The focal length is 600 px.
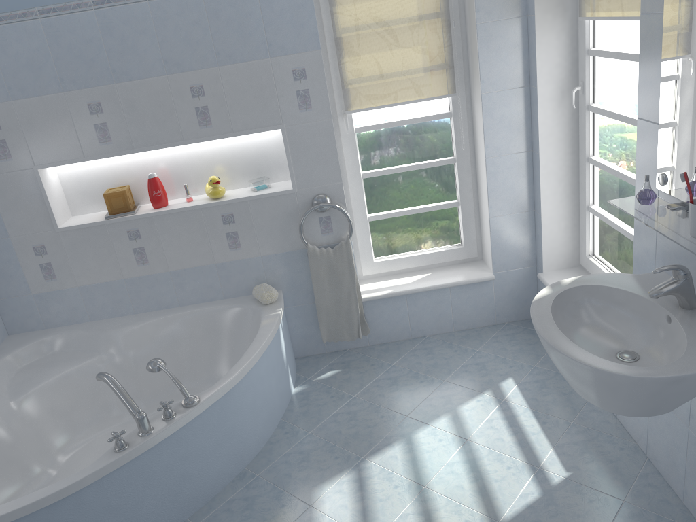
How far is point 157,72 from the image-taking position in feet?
9.53

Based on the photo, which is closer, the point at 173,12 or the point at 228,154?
the point at 173,12

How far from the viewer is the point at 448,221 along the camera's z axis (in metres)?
3.51

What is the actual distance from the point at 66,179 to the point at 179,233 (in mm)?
693

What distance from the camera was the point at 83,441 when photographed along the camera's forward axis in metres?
3.04

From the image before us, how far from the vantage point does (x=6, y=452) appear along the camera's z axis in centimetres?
273

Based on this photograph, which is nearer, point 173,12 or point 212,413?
point 212,413

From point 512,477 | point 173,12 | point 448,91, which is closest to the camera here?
point 512,477

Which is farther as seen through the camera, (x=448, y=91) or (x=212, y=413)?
(x=448, y=91)

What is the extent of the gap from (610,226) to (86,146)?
2595 millimetres

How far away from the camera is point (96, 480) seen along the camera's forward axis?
2.17 m

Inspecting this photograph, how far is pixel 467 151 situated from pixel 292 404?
1.67 meters

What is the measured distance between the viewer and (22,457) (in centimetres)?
278

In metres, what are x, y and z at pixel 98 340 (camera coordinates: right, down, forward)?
(-1.33, 0.42, 3.23)

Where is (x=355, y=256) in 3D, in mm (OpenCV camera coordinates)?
(46, -26, 3555)

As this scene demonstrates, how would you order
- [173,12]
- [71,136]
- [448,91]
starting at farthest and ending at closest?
[448,91]
[71,136]
[173,12]

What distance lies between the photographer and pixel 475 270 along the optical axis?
3492 mm

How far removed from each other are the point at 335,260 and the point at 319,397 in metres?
0.73

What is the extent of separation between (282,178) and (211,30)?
2.77 ft

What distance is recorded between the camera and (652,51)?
190cm

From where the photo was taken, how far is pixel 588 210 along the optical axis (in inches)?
122

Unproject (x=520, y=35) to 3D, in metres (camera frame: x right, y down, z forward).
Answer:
(0.85, -1.10, 2.95)

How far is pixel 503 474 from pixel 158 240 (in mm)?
2061
